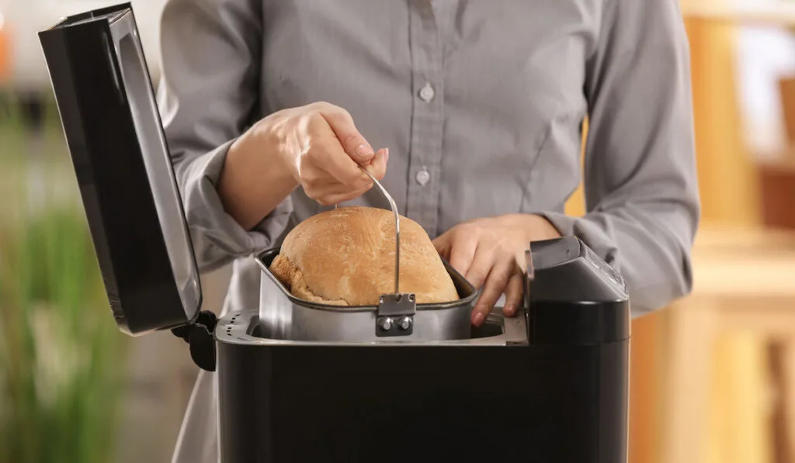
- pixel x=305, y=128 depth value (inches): 45
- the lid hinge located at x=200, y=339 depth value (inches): 43
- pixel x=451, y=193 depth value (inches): 60
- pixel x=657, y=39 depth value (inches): 63
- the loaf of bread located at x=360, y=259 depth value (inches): 42
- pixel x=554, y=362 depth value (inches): 39
